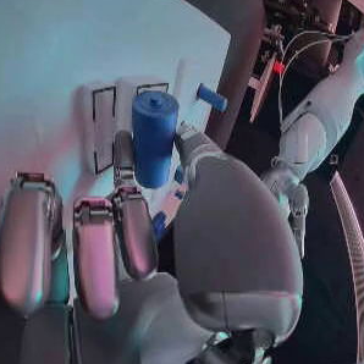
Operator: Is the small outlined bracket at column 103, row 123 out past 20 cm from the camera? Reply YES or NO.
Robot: NO
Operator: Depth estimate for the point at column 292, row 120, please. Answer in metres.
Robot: Roughly 0.320 m
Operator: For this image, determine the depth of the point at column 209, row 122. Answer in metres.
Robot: Roughly 0.356 m
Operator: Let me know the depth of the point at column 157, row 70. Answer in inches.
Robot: Roughly 5.6 in
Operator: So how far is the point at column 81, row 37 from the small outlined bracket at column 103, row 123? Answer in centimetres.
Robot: Roughly 4.9 cm
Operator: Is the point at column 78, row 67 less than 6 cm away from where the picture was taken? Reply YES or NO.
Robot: NO
